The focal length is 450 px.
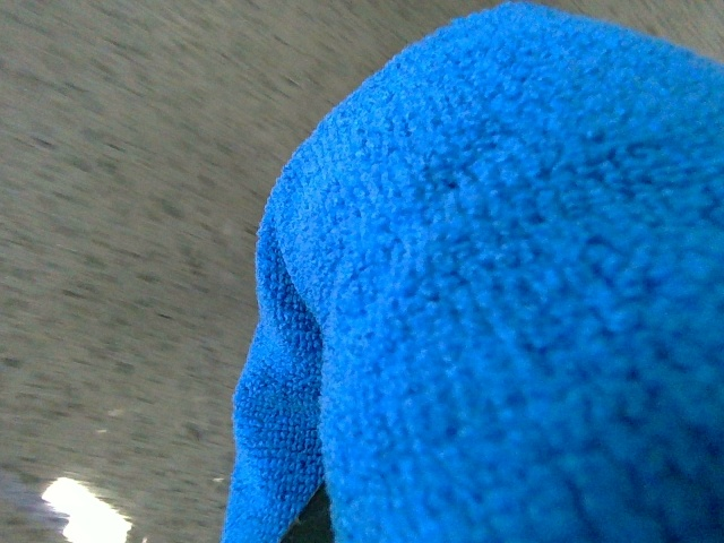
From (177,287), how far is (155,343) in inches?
0.69

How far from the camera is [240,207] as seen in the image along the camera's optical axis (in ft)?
0.452

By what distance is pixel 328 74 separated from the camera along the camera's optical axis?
0.144m

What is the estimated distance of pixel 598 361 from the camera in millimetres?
44

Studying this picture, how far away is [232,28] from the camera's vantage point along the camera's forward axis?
136 mm

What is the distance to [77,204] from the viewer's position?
0.127m

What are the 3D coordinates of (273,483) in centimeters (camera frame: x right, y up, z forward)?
(-2.0, -4.6, 10.0)

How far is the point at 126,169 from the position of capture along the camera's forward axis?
0.130 m

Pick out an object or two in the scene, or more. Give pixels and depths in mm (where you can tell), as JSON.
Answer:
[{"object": "towel", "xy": [509, 283]}, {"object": "desktop", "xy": [126, 170], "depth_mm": 130}]

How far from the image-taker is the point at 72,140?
12.7 cm

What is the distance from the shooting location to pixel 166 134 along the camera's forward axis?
0.132m

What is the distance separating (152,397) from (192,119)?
0.084 meters

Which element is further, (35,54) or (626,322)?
(35,54)

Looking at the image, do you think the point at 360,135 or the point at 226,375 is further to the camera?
the point at 226,375

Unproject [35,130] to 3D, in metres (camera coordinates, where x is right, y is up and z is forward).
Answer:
(-0.091, 0.041, 0.124)

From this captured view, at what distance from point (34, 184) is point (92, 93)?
0.031 metres

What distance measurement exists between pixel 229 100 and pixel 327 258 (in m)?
0.093

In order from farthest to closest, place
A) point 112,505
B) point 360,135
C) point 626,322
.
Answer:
point 112,505, point 360,135, point 626,322
